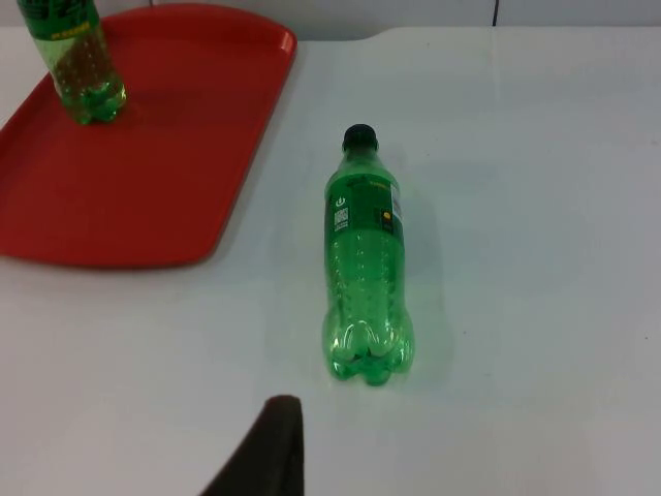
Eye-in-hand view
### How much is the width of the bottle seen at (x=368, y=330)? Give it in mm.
About 57 millimeters across.

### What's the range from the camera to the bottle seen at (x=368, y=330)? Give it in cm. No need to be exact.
I'd say 42 centimeters.

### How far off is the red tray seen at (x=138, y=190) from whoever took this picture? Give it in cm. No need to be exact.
58 centimeters or so.

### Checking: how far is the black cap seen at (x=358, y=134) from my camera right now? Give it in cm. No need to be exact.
It's about 55 centimeters away.

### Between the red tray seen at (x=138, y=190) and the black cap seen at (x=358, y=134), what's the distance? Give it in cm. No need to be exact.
21 centimeters

